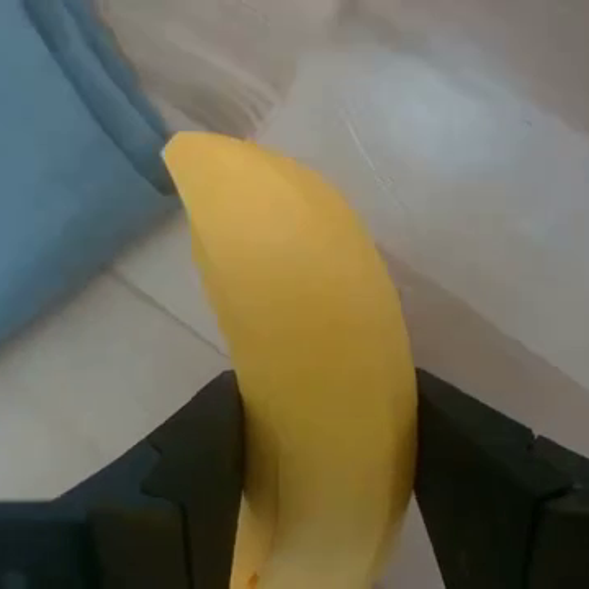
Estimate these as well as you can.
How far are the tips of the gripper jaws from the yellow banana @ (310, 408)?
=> 2.6 centimetres
